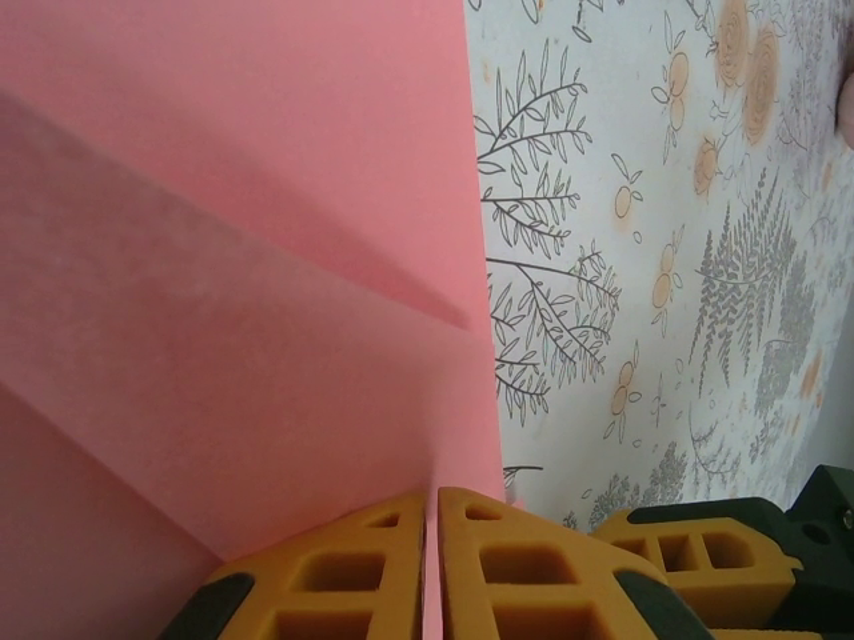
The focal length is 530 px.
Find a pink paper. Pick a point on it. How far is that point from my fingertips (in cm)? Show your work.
Where the fingertips would meet: pixel (432, 515), depth: about 9.3 cm
Pink paper: pixel (262, 396), depth: about 6.7 cm
Forward = object depth - fingertip depth = 6.7 - 9.3 = -2.6 cm
Right of the fingertips: about -2.2 cm
Down from the fingertips: about -2.5 cm
Total distance = sqrt(forward^2 + right^2 + down^2) = sqrt((-2.6)^2 + (-2.2)^2 + (-2.5)^2) = 4.2 cm
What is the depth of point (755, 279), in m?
0.243
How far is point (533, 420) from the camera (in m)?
0.121
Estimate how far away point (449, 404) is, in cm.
9.4
